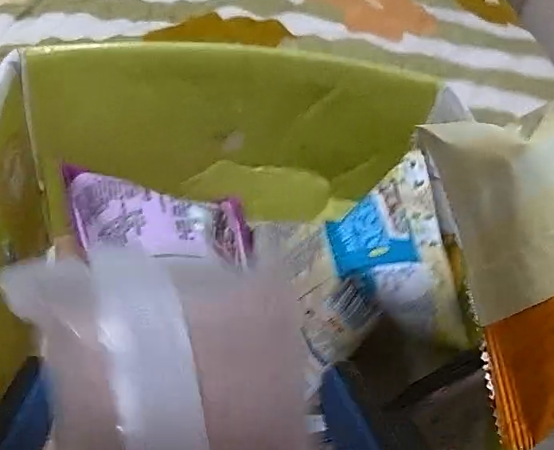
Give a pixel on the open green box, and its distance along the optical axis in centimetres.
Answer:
x=232, y=115, 27.2 cm
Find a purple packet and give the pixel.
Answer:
x=145, y=226
